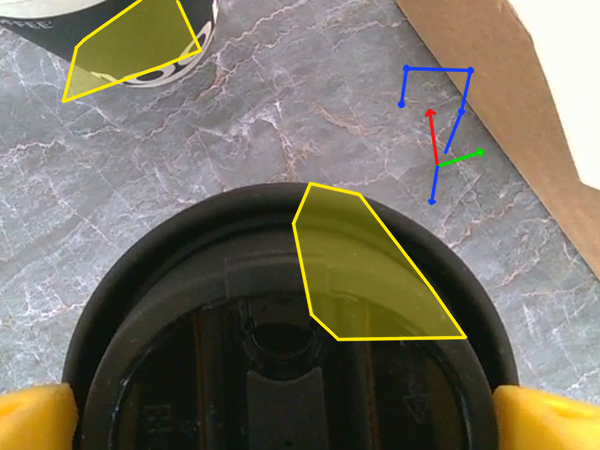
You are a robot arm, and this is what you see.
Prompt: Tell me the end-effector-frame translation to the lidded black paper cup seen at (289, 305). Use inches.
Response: 0.0 in to the right, 0.9 in up, 0.0 in forward

